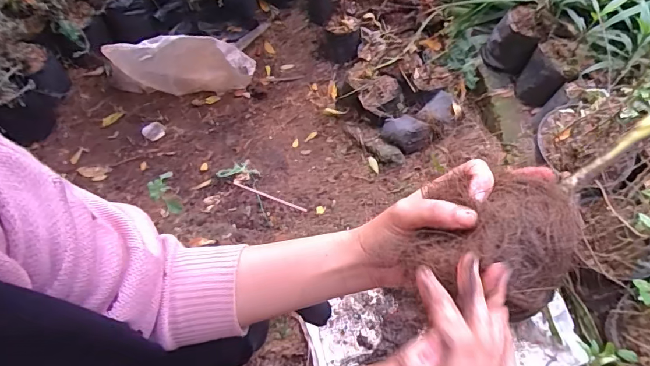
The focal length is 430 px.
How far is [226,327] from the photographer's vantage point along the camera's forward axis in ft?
1.21

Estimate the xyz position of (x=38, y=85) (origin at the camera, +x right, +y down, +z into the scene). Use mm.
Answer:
(-831, -283, 1245)

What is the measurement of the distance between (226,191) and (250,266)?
33.25 inches

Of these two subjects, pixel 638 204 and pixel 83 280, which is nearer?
pixel 83 280

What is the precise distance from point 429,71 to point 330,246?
3.250 feet

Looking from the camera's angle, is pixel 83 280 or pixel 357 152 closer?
pixel 83 280

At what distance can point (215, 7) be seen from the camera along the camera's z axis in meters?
1.43

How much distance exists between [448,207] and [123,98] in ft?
4.47

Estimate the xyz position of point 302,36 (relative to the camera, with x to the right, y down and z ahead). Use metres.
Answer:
(-0.079, -0.513, 1.505)

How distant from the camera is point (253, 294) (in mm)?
360

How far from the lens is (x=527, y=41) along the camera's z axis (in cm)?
105.7

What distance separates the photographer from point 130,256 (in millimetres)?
323

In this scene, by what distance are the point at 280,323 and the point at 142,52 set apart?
2.858ft

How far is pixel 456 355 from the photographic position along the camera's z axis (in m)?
0.21

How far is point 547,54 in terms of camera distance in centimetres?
104.1

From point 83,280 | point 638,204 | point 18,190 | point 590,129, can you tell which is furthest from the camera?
point 590,129

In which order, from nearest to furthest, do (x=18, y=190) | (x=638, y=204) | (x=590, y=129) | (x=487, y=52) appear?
(x=18, y=190) < (x=638, y=204) < (x=590, y=129) < (x=487, y=52)

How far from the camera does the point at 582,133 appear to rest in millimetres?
839

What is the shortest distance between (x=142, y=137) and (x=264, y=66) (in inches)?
18.73

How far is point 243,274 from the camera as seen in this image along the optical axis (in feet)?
1.17

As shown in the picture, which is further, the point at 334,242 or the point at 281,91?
the point at 281,91

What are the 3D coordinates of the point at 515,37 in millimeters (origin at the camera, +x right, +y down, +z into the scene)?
(473, -363, 1069)

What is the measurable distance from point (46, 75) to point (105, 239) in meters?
1.21
